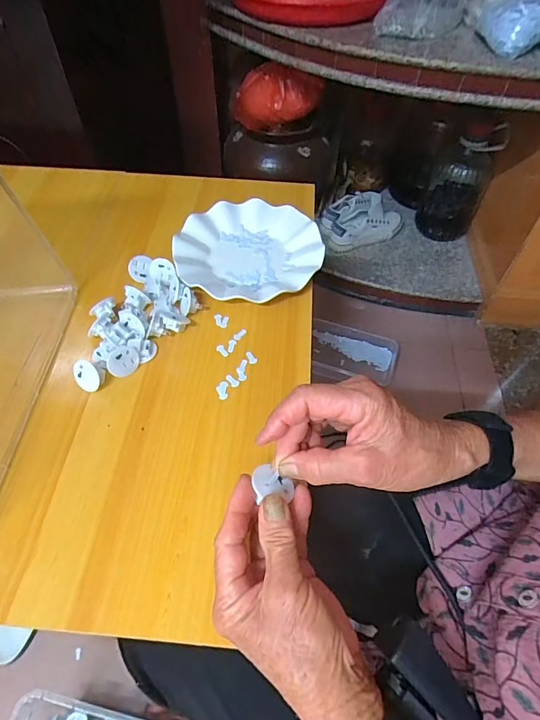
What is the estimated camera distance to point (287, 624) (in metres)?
0.245

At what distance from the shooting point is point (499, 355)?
1.111m

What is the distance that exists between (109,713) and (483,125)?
4.639 ft

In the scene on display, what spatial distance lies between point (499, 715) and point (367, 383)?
217 millimetres

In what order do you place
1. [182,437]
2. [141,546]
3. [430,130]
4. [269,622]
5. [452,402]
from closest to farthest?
[269,622], [141,546], [182,437], [452,402], [430,130]

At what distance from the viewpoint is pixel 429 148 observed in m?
1.225

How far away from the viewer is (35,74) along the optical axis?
62.8cm

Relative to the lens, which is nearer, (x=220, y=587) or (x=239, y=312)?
(x=220, y=587)

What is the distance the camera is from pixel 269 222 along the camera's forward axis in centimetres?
57.7

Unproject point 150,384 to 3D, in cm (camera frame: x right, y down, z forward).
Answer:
(-12.3, 2.5, 43.1)

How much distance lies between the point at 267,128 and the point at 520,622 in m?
1.157

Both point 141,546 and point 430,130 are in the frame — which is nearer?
point 141,546

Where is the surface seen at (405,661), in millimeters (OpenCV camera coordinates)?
(82, 184, 256)

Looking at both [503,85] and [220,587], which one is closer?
[220,587]

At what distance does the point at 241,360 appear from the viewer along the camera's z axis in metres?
0.452

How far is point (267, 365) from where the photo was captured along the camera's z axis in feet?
1.491

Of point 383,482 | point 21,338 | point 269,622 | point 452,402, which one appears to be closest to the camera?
point 269,622

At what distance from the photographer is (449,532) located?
388 mm

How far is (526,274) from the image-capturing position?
3.334ft

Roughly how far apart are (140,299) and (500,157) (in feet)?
3.370

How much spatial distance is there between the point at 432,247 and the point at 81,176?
3.295 feet

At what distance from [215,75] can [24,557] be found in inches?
50.16

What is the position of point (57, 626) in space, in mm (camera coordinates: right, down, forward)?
(-154, 193, 304)
